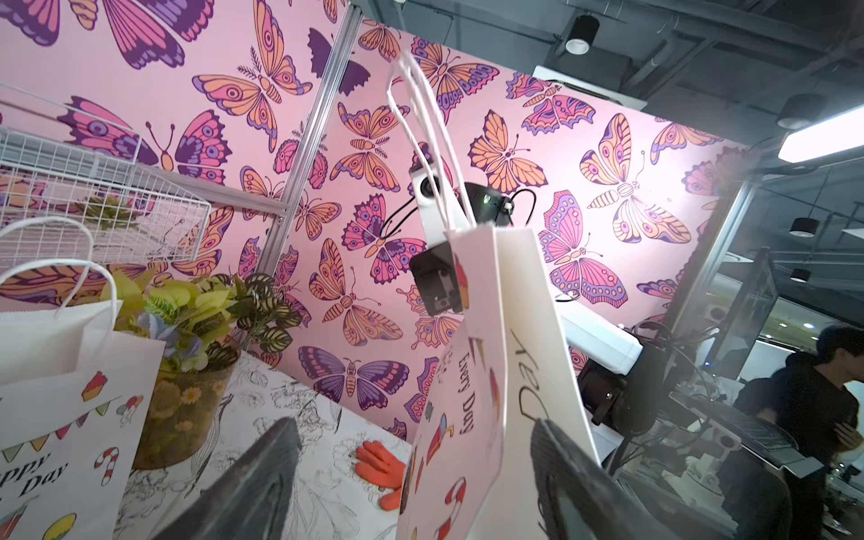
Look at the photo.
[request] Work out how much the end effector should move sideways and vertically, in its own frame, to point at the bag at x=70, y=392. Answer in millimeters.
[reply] To center the bag at x=70, y=392 on the tool axis, the gripper moves 296 millimeters to the left and 120 millimeters down.
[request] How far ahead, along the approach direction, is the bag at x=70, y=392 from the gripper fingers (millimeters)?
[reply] The remaining forward travel before the fingers are even with the bag at x=70, y=392 is 122 millimeters.
